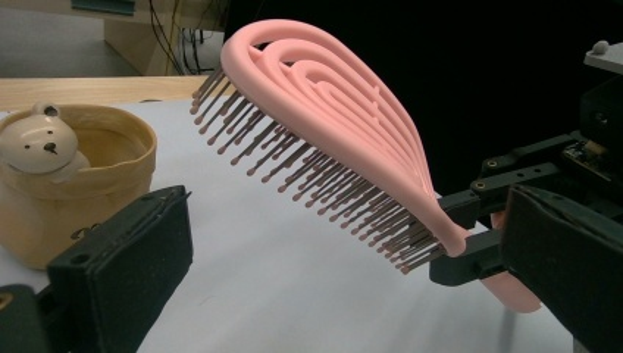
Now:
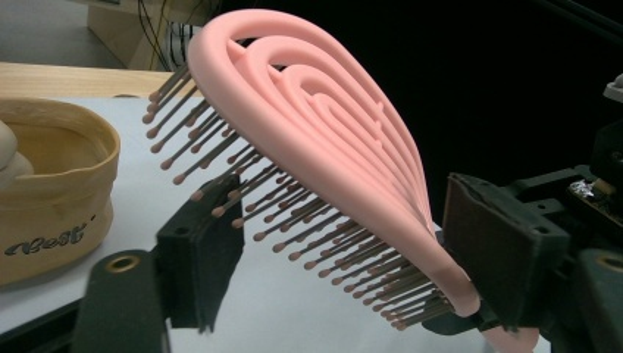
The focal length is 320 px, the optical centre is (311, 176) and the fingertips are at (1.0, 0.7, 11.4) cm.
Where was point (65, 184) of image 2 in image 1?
[115, 175]
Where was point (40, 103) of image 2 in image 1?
[87, 108]
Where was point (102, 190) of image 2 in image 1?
[144, 181]
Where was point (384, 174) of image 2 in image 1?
[381, 144]
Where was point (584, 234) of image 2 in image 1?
[579, 192]
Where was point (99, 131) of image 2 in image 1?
[137, 130]
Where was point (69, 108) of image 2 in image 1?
[111, 111]
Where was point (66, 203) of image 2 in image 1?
[117, 192]
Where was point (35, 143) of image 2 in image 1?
[85, 144]
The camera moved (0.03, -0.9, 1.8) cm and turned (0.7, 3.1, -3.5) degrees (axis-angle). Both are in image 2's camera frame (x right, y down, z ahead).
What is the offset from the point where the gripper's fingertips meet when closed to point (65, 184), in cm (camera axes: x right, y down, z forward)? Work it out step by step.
In image 1: (115, 175)
Lens distortion: small
Corrected for the turn = (115, 175) rotated by (-0.7, -3.1, 3.5) degrees = (91, 166)
Parallax in x = 91 − 65 = 26 px
Pixels from centre = 91 − 311 = -220 px
Depth = (focal length × move right − pixels from centre × move ahead) / parallax = (320 × 0.03 − (-220) × 1.8) / 26 = (9.6 − (-396)) / 26 = 405.6 / 26 = 15.6 cm
Right of the camera ≈ -12.2 cm
Down from the camera ≈ 0.4 cm
Offset = (right, down, depth) − fingertips = (-12.2, 0.4, 15.6) − (1.0, 0.7, 11.4) = (-13.2, -0.3, 4.2) cm
If I closed now, would that point be between the fingertips? no
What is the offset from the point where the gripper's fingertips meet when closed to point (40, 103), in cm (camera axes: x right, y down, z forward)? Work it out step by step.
In image 1: (87, 108)
Lens distortion: small
Corrected for the turn = (87, 108) rotated by (-0.7, -3.1, 3.5) degrees = (66, 95)
Parallax in x = 66 − 40 = 26 px
Pixels from centre = 66 − 311 = -245 px
Depth = (focal length × move right − pixels from centre × move ahead) / parallax = (320 × 0.03 − (-245) × 1.8) / 26 = (9.6 − (-441)) / 26 = 450.6 / 26 = 17.3 cm
Right of the camera ≈ -14.9 cm
Down from the camera ≈ -4.0 cm
Offset = (right, down, depth) − fingertips = (-14.9, -4.0, 17.3) − (1.0, 0.7, 11.4) = (-15.9, -4.7, 5.9) cm
If I closed now, would that point be between the fingertips? no
